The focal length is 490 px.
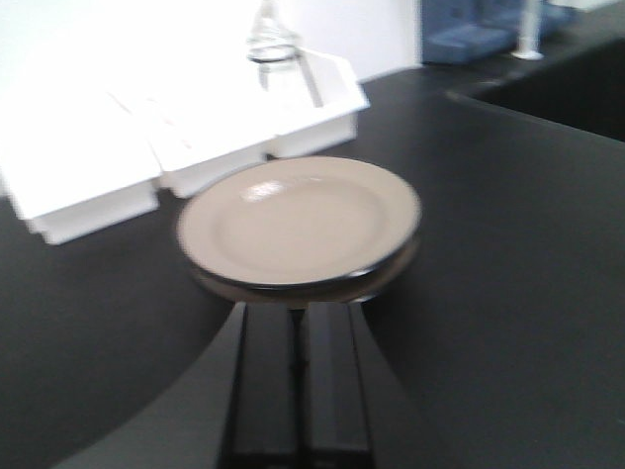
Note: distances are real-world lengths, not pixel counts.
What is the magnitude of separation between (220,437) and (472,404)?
12.78 inches

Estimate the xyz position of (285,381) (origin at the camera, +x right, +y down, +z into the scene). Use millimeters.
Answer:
(-5, 27, 91)

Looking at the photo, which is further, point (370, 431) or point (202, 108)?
point (202, 108)

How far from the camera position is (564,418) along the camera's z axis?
1.114 ft

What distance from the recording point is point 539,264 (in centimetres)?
47.0

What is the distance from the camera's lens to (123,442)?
0.225ft

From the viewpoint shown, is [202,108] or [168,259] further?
[202,108]

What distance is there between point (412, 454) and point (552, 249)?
1.533 feet

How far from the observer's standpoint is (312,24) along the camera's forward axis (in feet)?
2.849

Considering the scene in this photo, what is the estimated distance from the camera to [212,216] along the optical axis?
18.98 inches

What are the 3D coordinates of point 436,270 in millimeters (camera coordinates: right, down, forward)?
(120, 35, 480)

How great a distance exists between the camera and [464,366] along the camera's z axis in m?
0.384

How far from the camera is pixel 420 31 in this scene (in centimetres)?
97.9

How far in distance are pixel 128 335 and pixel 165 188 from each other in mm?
254

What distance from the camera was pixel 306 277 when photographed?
38.6 cm

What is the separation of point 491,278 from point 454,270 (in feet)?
0.111

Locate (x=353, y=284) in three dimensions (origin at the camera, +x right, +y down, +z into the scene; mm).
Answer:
(31, 38, 378)

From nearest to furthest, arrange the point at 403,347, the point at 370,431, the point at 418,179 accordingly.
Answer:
the point at 370,431 < the point at 403,347 < the point at 418,179

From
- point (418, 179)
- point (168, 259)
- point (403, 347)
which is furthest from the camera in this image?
point (418, 179)

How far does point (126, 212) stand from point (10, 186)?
0.125 m

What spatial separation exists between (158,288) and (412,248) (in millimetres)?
266

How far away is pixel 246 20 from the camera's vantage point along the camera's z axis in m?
0.802
